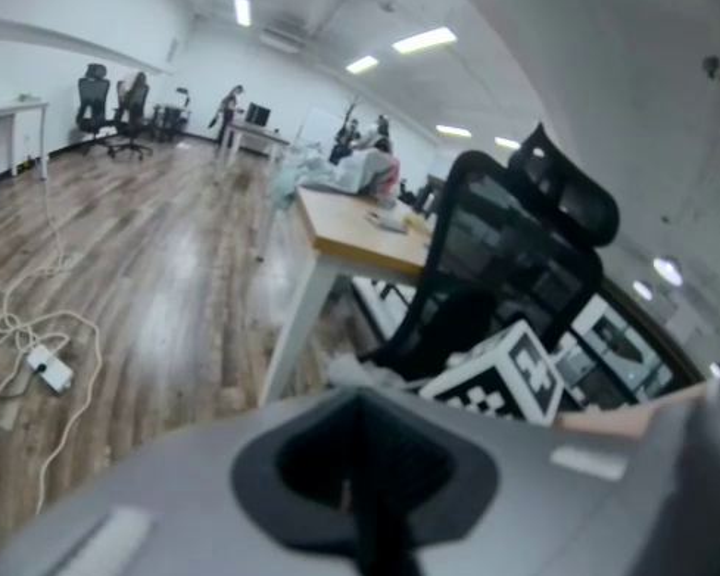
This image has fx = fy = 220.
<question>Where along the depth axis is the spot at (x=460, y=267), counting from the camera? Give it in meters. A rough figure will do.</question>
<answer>roughly 0.41 meters</answer>
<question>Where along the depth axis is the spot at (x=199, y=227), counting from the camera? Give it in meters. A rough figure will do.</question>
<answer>roughly 1.46 meters</answer>
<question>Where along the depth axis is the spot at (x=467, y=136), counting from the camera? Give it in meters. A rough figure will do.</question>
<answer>roughly 4.49 meters</answer>
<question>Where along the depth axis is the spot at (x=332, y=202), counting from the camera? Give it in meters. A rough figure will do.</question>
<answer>roughly 0.53 meters</answer>
